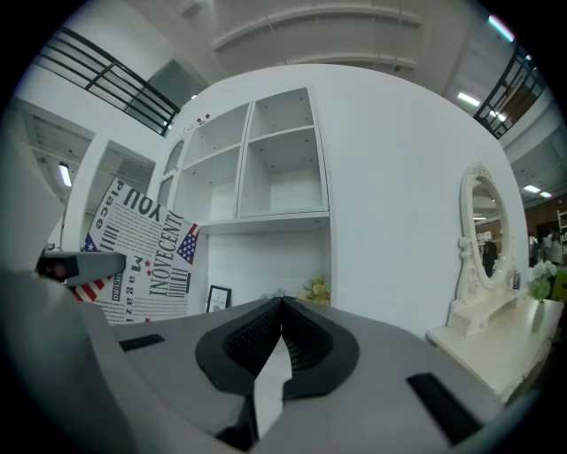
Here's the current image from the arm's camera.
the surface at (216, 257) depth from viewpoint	73.0 centimeters
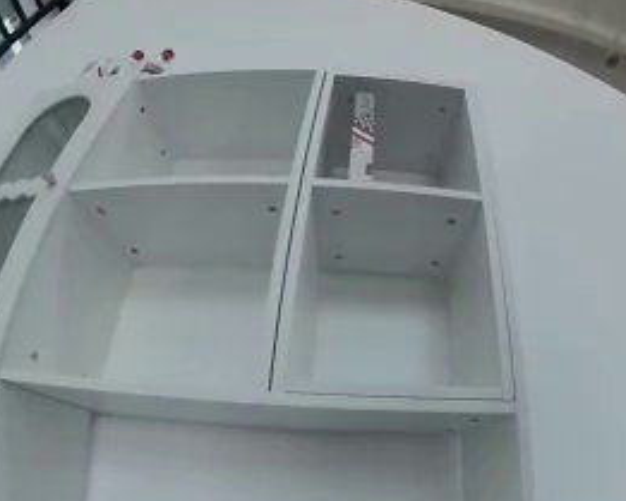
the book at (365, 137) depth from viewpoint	63.0 centimeters
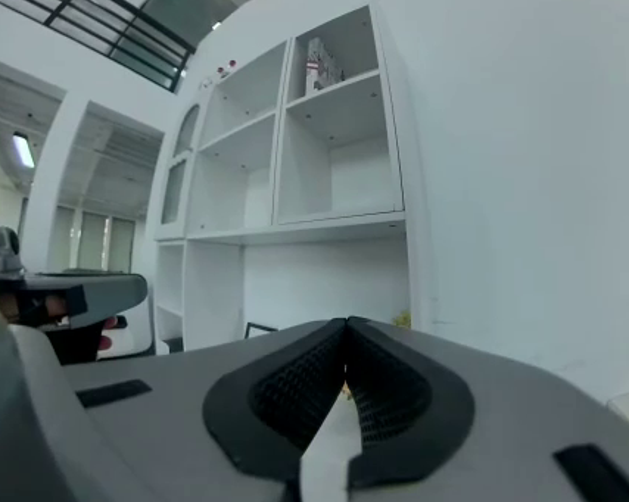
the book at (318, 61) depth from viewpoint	47.9 centimeters
